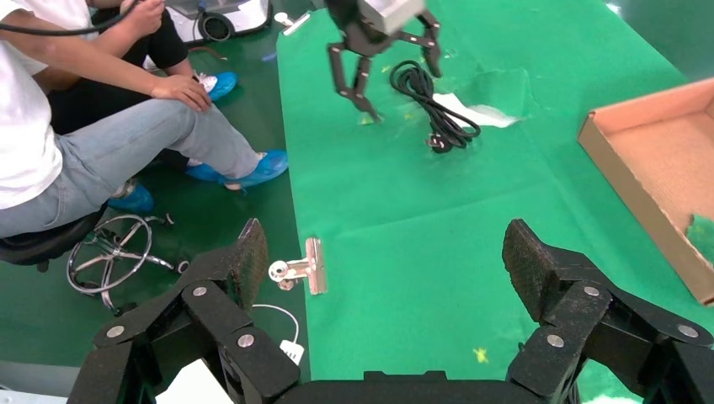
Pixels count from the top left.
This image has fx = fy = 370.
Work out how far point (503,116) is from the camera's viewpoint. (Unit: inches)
20.9 in
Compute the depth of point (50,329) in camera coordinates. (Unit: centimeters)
134.5 cm
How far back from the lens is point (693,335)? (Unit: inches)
3.3 in
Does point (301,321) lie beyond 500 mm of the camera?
yep
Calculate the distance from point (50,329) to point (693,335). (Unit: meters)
1.807 m
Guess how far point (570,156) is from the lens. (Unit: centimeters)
48.4 cm
